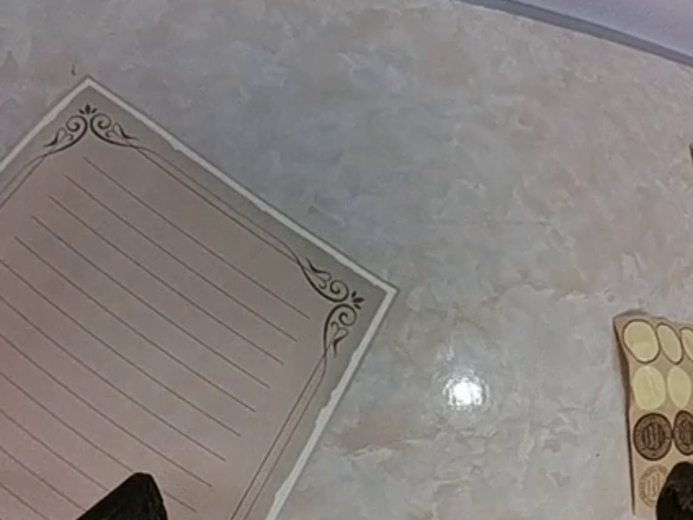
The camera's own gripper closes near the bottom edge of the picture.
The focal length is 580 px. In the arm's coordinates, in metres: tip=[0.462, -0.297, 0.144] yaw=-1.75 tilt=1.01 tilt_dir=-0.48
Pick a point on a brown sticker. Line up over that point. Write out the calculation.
Brown sticker: pixel (651, 432)
Spot straight below the gripper: (262, 504)
Gap right in the picture ≈ 0.214 m
Gap up in the picture ≈ 0.031 m
Picture right, in the arm's axes = (cos(yaw), sin(yaw)) = (cos(-1.75), sin(-1.75)) = (-0.178, -0.984)
Picture up, in the arm's axes = (-sin(yaw), cos(yaw)) = (0.984, -0.178)
Move = gap right · picture right + gap up · picture up = 0.214 · (-0.178, -0.984) + 0.031 · (0.984, -0.178) = (-0.008, -0.216) m
Goal = tip + move = (0.462, -0.297) + (-0.008, -0.216) = (0.454, -0.513) m
Length of the move = √((-0.008)² + (-0.216)²) = 0.216 m
Lined up to begin with (within 0.02 m)? 0.216 ≥ 0.02, so no
